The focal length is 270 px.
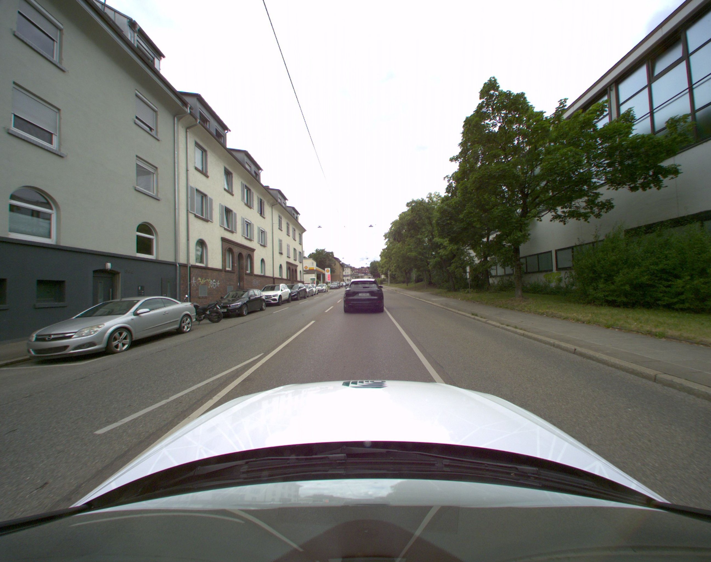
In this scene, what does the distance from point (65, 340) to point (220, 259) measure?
1432 cm

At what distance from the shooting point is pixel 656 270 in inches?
348

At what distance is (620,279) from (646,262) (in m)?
0.86

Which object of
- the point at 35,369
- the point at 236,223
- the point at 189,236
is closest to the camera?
the point at 35,369

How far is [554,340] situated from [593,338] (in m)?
0.94

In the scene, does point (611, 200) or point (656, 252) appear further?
point (611, 200)

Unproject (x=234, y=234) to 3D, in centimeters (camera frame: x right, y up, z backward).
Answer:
(-1037, 365, -2194)

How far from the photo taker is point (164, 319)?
8443 mm

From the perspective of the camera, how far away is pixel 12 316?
7.89 meters

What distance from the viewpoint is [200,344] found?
7250 mm

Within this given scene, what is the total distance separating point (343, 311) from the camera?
13414 millimetres

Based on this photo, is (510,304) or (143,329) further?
(510,304)

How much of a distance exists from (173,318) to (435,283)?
33155 mm

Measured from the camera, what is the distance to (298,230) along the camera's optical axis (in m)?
43.5

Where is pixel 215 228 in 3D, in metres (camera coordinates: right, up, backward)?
(-10.43, 3.63, -19.12)

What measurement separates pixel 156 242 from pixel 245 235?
1075 cm

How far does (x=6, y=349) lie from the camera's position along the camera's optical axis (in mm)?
7233

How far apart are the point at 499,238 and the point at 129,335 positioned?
47.8 ft

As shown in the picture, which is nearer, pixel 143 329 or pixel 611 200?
pixel 143 329

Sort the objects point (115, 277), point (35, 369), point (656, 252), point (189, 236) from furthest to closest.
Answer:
point (189, 236) > point (115, 277) > point (656, 252) > point (35, 369)

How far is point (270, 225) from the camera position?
30.6m

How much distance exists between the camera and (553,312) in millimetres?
9290

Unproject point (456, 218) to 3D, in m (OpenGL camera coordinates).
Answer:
(4.97, 3.10, -13.75)
